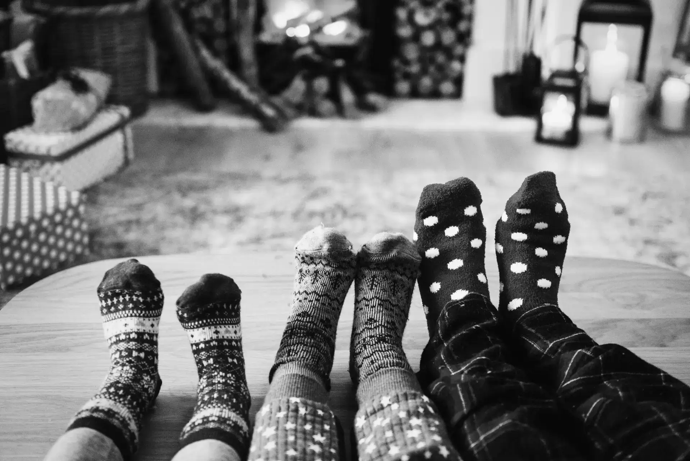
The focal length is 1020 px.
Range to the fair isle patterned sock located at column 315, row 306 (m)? Approximately 1.428 m.
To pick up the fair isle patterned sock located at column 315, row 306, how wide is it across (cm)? About 6.8 cm across.
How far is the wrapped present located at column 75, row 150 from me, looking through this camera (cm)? 238.6 cm from the camera.
